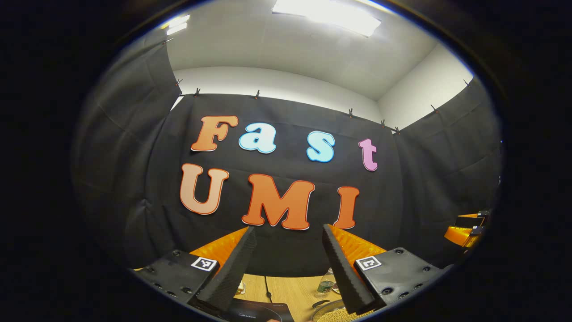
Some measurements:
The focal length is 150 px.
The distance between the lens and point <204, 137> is 29.4 inches.
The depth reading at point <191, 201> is 22.7 inches.
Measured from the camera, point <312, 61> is 76.2 inches away.
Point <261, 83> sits 82.8 inches from the camera.
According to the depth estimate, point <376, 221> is 25.7 inches from the camera.
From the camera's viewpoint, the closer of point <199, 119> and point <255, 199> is point <255, 199>.
